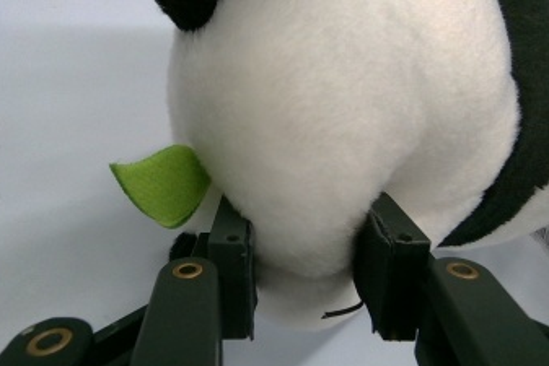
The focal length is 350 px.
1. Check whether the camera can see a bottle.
No
